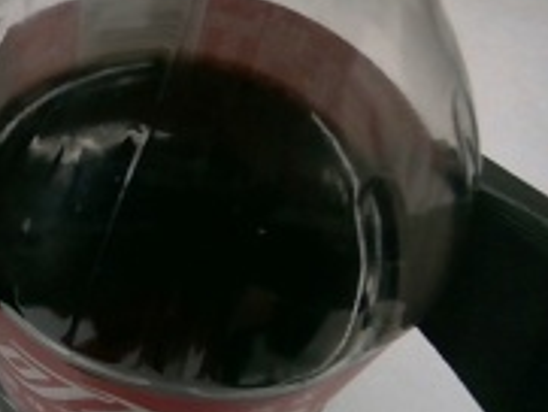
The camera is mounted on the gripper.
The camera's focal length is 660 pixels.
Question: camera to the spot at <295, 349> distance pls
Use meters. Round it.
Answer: 0.07

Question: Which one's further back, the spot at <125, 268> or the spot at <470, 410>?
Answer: spot at <470, 410>

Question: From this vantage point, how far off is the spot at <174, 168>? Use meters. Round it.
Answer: 0.07

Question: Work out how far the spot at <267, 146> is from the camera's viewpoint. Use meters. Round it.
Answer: 0.07

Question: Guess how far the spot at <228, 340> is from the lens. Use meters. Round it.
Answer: 0.07

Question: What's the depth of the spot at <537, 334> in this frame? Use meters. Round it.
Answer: 0.09

